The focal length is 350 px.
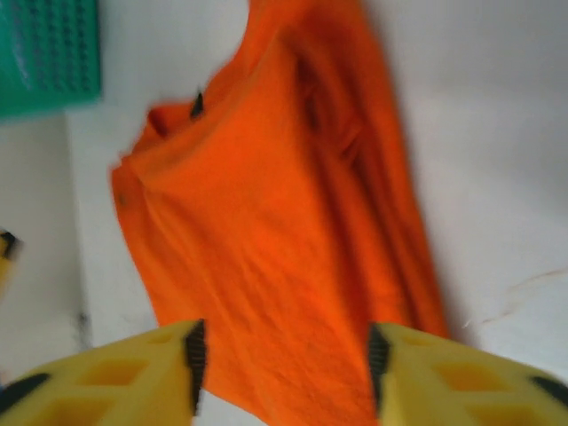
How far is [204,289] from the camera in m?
0.244

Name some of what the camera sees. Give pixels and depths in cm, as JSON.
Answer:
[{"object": "teal basket", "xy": [49, 53], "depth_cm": 31.9}, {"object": "orange t-shirt", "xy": [265, 232], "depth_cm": 18.6}]

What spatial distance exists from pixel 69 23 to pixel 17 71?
6.8 centimetres

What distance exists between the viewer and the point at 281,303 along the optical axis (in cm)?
20.0

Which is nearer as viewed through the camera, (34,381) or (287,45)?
(34,381)

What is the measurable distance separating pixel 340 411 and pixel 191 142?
0.576ft

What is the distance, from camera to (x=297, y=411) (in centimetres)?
20.5

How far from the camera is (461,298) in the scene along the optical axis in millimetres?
138

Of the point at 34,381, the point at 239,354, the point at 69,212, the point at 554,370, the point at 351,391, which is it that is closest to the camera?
the point at 34,381

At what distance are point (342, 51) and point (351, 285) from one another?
101mm

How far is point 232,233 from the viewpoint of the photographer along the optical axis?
0.214 metres

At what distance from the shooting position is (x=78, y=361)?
6.8 centimetres

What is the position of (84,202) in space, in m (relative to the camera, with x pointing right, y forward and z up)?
(-0.281, 0.493, 0.015)

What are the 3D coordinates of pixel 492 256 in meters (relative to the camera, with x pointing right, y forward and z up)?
(0.078, 0.128, -0.016)

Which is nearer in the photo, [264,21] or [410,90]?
[410,90]

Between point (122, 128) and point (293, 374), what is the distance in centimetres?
29.2

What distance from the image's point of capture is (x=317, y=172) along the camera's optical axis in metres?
0.150

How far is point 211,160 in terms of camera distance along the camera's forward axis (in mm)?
197
